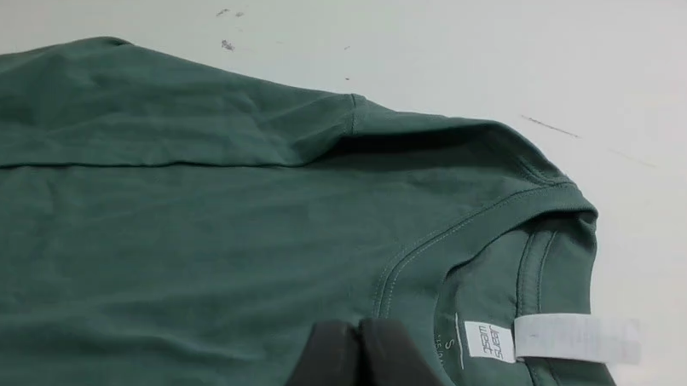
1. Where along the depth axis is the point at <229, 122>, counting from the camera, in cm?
46.4
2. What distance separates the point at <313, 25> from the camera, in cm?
59.0
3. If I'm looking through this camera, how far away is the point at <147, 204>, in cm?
40.1
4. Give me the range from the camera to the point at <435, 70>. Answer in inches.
20.2
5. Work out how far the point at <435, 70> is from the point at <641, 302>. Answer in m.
0.232
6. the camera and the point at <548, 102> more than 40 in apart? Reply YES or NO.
NO
